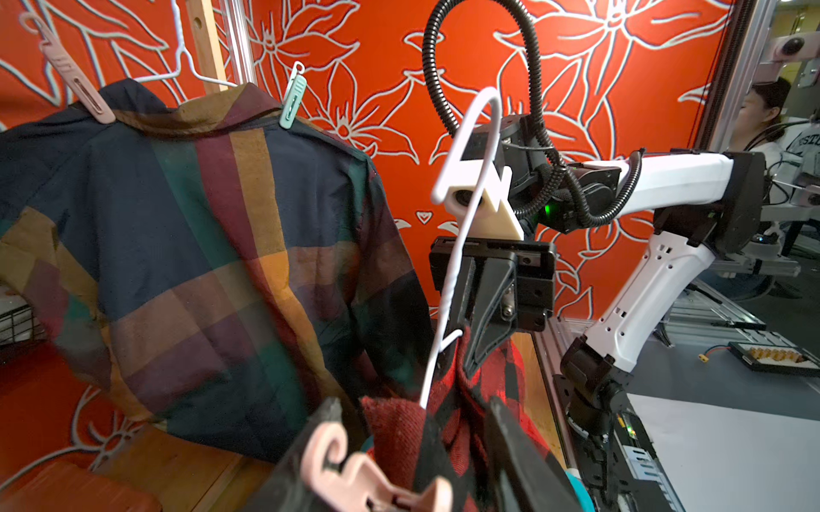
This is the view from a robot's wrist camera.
Input: Please say which way the pink clothespin at <75, 79> must be moved horizontally for it to be centred in this photo.
Output: Right
Input: To get the pink clothespin at <75, 79> over to the mint green clothespin at <297, 82>, would it have to go right or left in the image?
Output: Right
Input: Would a person carrying the pink clothespin at <75, 79> over to the plaid shirt at <206, 260> have to move it toward the right or the left side of the photo?
Output: Right
Input: To get the plaid shirt at <206, 260> to the mint green clothespin at <297, 82>, which way does it have to go in the frame: down or up?
Output: Up
Input: Up or down in the image: which way must the plaid shirt at <206, 260> move to reach the pink clothespin at <75, 79>?
Output: Up
